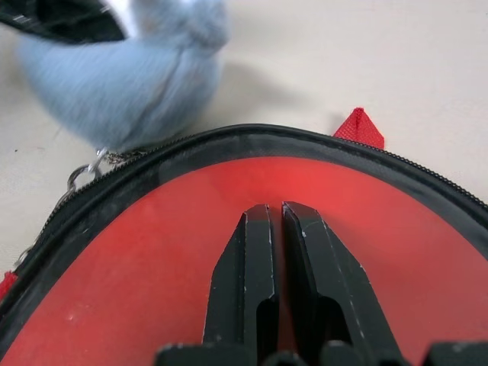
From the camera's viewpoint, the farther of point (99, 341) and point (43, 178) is point (43, 178).
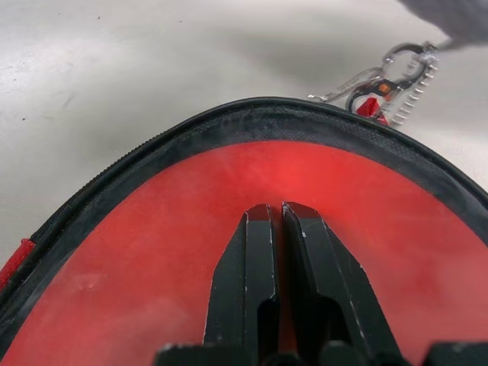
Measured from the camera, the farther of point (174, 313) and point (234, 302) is point (174, 313).
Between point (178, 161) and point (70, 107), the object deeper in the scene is point (70, 107).
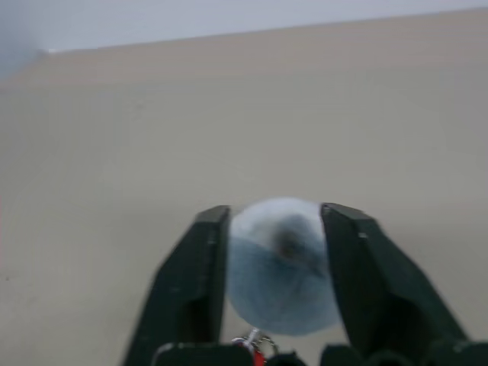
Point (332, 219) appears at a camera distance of 9.1cm.
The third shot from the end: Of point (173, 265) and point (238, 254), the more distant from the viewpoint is point (173, 265).
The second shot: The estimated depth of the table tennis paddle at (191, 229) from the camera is 10.3cm.
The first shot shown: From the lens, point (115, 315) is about 9.0cm away.
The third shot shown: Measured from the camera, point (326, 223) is 9.4cm away.
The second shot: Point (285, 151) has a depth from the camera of 12.1cm.
